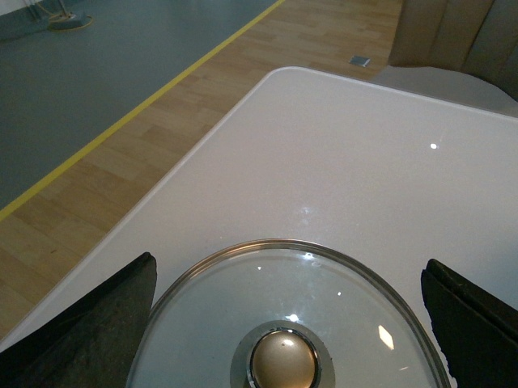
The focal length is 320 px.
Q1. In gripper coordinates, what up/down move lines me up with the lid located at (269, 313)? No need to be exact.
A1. You'd move 16 cm down.

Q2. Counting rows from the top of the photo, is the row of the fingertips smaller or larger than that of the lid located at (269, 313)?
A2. The row number is smaller for the fingertips.

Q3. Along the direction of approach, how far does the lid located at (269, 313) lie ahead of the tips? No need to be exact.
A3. Estimated 12 cm.

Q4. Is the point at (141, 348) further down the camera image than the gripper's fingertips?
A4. Yes.

